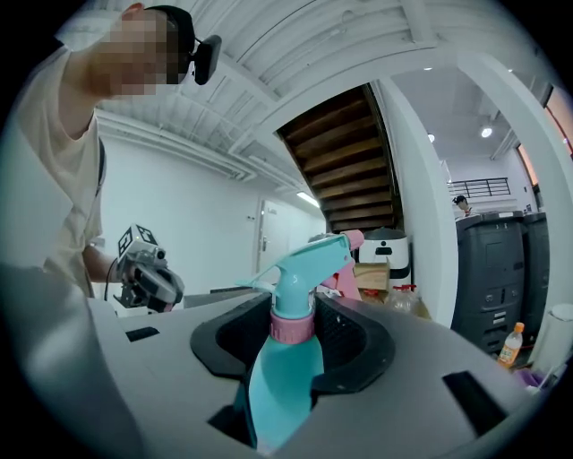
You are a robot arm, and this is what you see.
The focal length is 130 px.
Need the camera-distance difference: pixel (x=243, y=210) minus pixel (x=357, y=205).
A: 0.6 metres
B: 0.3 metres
A
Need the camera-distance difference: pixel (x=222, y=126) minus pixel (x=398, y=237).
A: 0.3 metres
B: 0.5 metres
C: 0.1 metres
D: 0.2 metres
B
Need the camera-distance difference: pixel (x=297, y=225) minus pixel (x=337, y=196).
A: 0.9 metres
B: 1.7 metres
B
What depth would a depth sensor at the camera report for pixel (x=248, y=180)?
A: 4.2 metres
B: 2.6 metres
B
